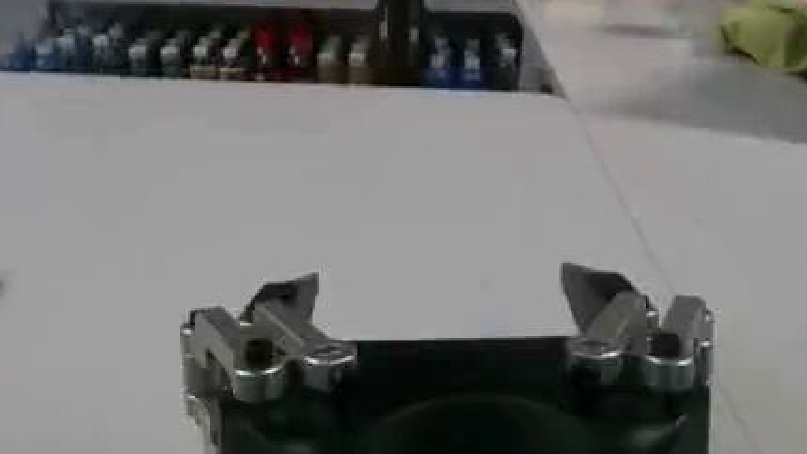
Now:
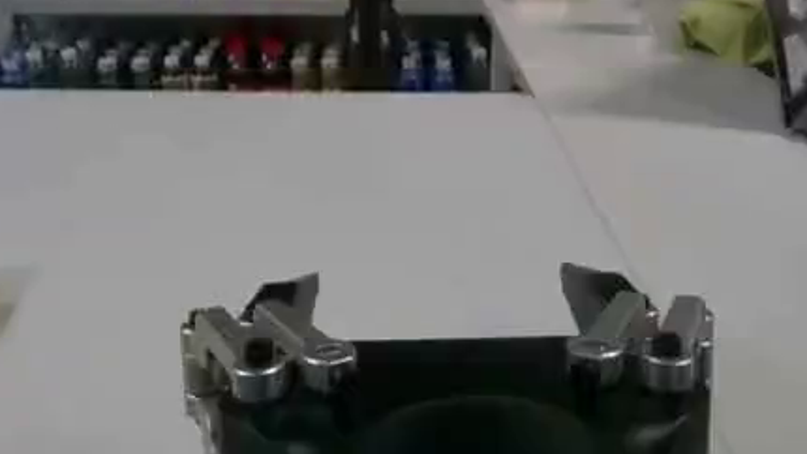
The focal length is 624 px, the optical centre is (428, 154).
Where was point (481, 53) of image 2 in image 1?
[511, 52]
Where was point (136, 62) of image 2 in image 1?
[165, 51]
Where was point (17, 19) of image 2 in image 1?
[52, 6]
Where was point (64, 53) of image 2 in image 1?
[96, 40]
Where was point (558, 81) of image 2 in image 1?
[591, 83]
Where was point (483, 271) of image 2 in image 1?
[510, 277]
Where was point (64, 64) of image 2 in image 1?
[96, 51]
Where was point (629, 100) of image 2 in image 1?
[665, 105]
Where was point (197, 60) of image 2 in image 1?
[226, 51]
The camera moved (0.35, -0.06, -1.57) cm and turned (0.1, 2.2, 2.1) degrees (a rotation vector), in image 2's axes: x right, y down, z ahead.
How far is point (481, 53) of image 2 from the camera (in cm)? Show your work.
In image 1: (511, 52)
Lens distortion: small
With the camera's turn undone = (511, 52) rotated by (-0.1, -2.2, -2.1) degrees = (483, 51)
Disparity in x = 483 - 481 = 2 px, too small to triangulate
Depth: about 146.1 cm
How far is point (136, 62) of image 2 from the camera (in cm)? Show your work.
In image 1: (165, 51)
Lens distortion: small
With the camera's turn undone = (165, 51) rotated by (-0.1, -2.2, -2.1) degrees = (133, 61)
Disparity in x = 133 - 136 = -3 px, too small to triangulate
Depth: about 140.8 cm
